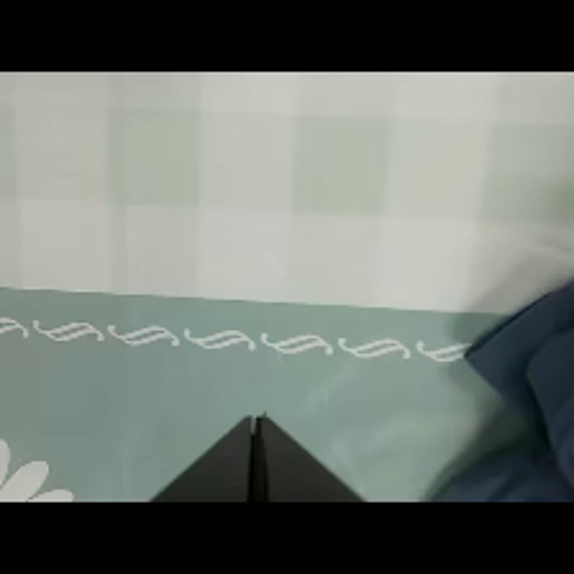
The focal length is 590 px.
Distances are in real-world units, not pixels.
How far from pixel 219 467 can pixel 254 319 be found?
0.431ft

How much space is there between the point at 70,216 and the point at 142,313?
0.055 metres

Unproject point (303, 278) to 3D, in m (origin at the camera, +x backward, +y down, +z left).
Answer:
(-0.269, -0.019, -0.025)

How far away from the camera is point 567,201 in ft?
0.838

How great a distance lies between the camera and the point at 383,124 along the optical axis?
9.83 inches

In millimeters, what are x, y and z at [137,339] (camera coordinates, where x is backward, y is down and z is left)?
(-281, 10, 54)

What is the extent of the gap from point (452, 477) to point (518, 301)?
93 millimetres

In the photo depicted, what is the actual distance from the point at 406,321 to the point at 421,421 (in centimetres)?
5.2

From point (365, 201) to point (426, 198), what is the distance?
2.7 centimetres

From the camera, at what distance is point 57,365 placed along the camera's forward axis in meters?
0.286

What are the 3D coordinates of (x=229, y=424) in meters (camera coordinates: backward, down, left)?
(-0.290, 0.052, 0.010)

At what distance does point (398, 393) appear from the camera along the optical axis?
0.282 metres

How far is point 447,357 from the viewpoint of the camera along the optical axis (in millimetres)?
277

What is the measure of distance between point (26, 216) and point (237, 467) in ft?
0.572

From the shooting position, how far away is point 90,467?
0.984ft

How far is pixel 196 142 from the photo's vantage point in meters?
0.255

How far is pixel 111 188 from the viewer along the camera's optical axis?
0.860ft

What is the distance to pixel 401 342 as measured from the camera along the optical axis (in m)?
0.276
